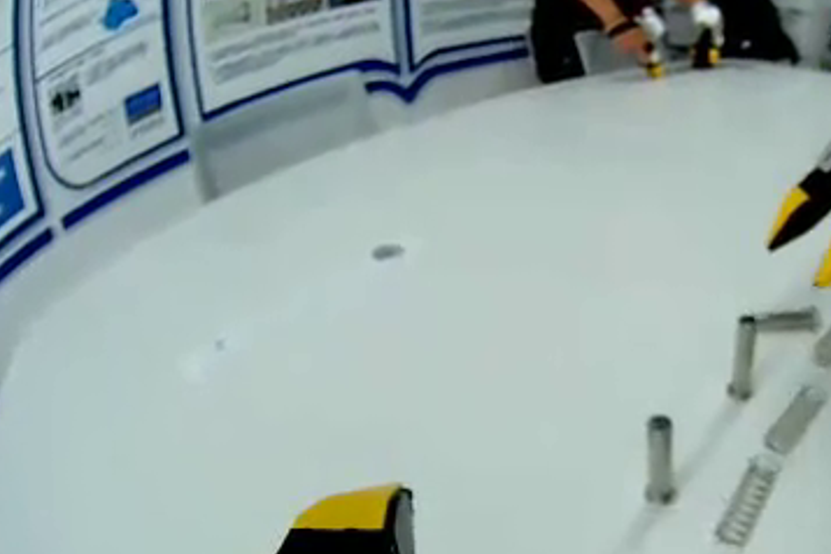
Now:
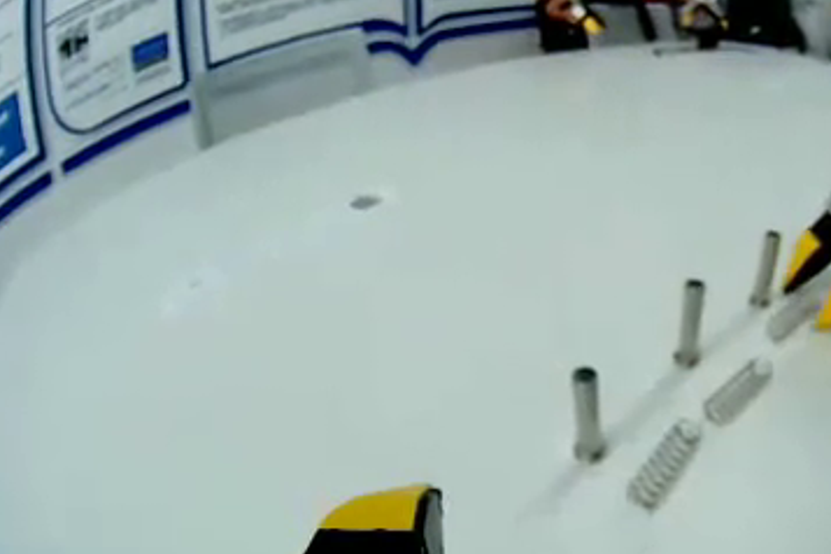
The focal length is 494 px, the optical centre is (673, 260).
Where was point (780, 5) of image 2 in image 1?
[769, 18]
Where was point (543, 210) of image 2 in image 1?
[572, 250]
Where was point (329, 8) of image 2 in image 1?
[321, 50]
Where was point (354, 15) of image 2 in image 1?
[347, 56]
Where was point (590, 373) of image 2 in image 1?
[664, 421]
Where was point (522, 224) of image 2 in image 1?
[553, 266]
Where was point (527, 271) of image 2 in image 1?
[567, 314]
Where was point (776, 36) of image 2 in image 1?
[768, 49]
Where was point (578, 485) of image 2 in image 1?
[654, 527]
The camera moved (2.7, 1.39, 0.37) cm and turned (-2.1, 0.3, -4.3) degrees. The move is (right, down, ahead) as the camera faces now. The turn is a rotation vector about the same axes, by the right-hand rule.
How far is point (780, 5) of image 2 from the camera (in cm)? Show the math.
Same point in image 1: (769, 18)
Lens distortion: too large to triangulate
Depth ≈ 210.8 cm
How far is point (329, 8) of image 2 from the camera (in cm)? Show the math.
Same point in image 1: (321, 50)
Lens distortion: too large to triangulate
Depth ≈ 148.8 cm
